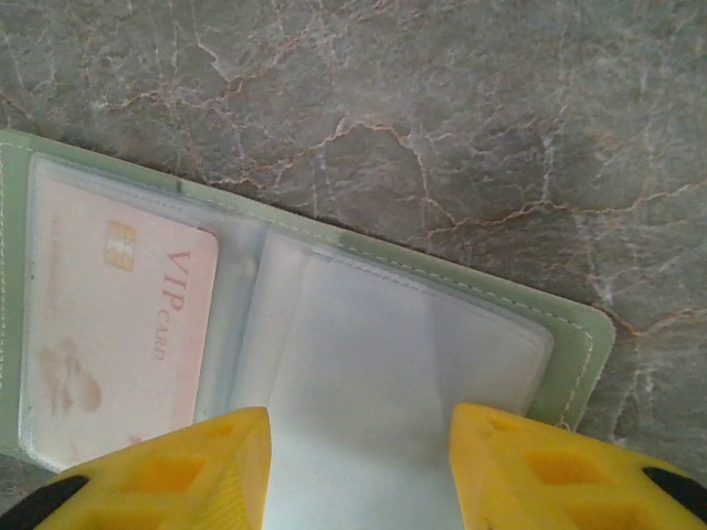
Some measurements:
Query: What's the range from the camera to the spot at pixel x=355, y=304?
Result: roughly 3.9 inches
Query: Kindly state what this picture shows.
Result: The picture shows a green card holder with clear plastic sleeves and a pink card, resting on a grey veined surface in front of two yellow gripper fingers.
Query: How far is the pale pink credit card at x=116, y=326 from me, looking through this camera?
Result: roughly 4.5 inches
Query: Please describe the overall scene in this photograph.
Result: A green holder with stitched edges and clear plastic sleeves lies on a grey, marble-patterned surface. A pale pink card bearing the words "VIP CARD" is visible in the sleeve on the left. Two yellow gripper fingers extend into view from the bottom of the image.
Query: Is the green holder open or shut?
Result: The green holder is open.
